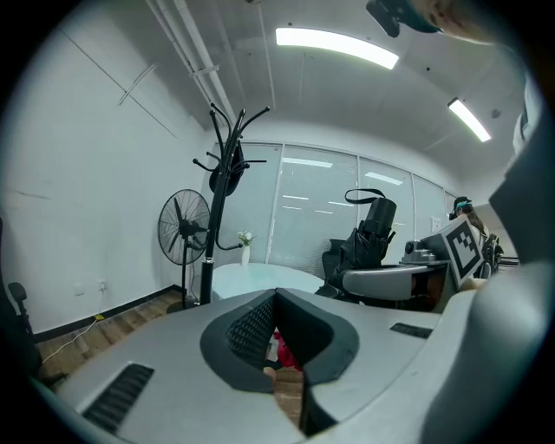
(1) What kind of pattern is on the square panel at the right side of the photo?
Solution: It has a blocky black-and-white pattern, like a visual marker.
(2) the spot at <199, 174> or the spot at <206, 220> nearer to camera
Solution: the spot at <206, 220>
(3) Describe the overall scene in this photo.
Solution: This is a wide-angle view of an indoor room with white walls, wood-look flooring and bright ceiling lights. A black coat stand and a black fan stand near the left wall, with frosted glass panels and a pale table behind. Grey equipment with a black-edged opening fills the foreground, and a person is partly visible on the right.
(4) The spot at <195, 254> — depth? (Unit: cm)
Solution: 112.1 centimetres
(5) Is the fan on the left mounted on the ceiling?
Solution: No, the fan is on a stand near the wall.
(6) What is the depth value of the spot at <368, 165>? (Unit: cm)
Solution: 169.0 centimetres
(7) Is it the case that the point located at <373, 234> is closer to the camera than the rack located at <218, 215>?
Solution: yep
